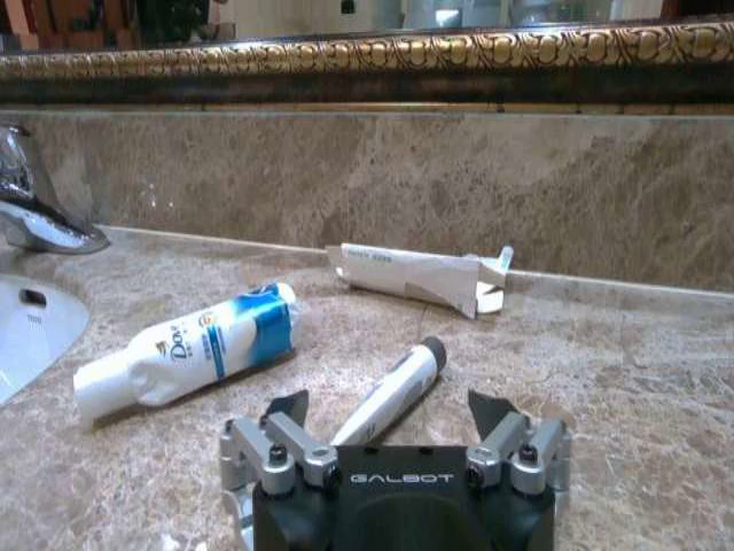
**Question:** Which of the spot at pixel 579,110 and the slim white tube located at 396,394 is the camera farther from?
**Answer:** The spot at pixel 579,110.

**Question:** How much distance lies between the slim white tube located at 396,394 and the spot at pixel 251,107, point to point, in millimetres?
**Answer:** 333 mm.

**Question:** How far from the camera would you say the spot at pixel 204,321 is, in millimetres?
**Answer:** 251 mm.

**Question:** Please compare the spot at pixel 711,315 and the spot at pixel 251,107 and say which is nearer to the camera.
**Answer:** The spot at pixel 711,315.

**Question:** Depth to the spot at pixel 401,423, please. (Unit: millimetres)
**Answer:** 232 mm.

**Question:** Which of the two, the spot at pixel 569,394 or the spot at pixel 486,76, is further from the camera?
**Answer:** The spot at pixel 486,76.

